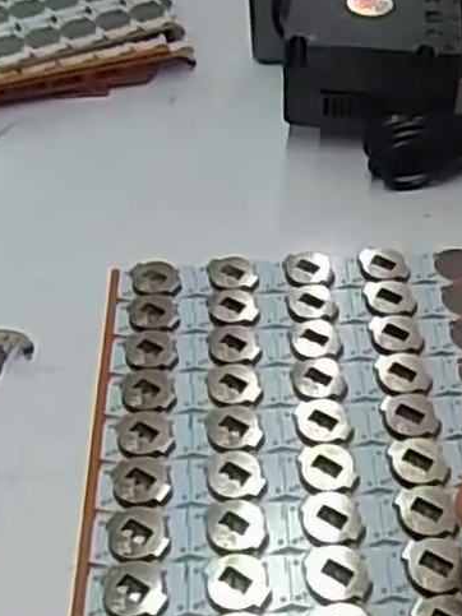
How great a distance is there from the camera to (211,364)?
33.0 centimetres

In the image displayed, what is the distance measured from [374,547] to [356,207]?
0.534 ft

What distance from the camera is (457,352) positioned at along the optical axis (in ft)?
1.067

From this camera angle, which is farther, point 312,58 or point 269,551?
point 312,58

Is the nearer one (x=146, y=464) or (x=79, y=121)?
(x=146, y=464)

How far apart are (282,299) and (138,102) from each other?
15.4 centimetres

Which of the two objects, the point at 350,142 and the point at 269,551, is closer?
the point at 269,551

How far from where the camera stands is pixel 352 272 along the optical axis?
0.355 m

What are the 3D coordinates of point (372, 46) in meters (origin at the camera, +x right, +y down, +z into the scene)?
(0.058, -0.108, 0.364)

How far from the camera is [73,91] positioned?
17.76 inches

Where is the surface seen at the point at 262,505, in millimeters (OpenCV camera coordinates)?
(11, 63, 291)

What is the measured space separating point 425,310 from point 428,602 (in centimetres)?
11.6

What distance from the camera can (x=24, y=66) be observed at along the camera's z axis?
44.4 cm

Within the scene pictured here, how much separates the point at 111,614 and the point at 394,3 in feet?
0.894

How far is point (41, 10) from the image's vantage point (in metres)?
0.474

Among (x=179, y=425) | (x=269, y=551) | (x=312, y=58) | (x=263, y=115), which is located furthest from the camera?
(x=263, y=115)

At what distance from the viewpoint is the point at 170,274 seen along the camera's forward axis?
0.360m

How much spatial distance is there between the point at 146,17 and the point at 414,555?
1.015ft

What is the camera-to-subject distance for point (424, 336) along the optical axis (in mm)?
332

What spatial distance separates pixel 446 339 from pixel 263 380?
0.070 metres

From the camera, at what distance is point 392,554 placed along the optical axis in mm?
278

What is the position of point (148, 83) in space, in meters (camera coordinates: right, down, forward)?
(-0.040, -0.112, 0.452)

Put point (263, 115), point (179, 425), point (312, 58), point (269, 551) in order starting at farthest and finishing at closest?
point (263, 115), point (312, 58), point (179, 425), point (269, 551)
